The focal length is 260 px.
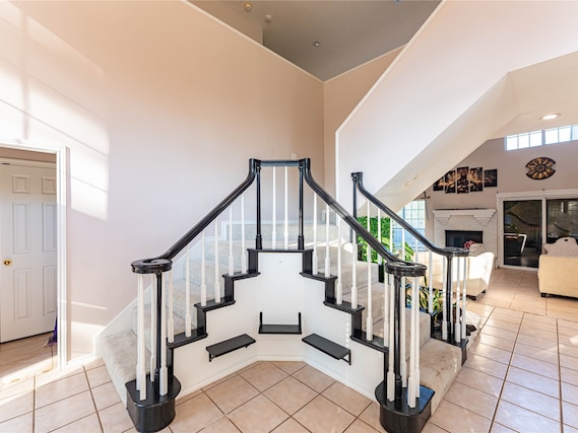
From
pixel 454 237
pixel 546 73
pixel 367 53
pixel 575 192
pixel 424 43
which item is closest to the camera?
pixel 546 73

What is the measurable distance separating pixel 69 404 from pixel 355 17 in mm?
5959

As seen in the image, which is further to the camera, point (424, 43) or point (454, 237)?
point (454, 237)

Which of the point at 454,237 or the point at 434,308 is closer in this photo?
the point at 434,308

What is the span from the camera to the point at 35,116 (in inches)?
87.3

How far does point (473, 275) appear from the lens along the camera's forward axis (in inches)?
171

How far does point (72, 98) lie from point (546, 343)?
5.33m

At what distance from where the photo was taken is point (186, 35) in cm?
314

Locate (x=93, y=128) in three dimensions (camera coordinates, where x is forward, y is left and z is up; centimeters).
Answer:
(249, 188, 85)

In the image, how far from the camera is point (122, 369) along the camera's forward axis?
1999mm

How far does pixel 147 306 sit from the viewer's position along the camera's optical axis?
2.66m

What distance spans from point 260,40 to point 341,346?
498cm

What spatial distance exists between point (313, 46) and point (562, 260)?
5.72 m

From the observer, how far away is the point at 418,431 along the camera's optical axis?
1.60 metres

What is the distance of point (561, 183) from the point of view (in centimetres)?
671

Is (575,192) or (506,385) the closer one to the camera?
(506,385)

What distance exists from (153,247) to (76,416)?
1511mm

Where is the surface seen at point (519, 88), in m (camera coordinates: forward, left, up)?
(2.34, -2.01, 1.12)

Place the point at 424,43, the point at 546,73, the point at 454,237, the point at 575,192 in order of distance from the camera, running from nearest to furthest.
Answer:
the point at 546,73, the point at 424,43, the point at 575,192, the point at 454,237

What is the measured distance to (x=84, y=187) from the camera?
244cm

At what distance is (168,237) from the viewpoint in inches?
118

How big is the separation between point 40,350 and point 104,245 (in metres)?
1.41

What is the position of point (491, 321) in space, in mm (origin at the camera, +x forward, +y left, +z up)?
(3455, -2608, -1367)
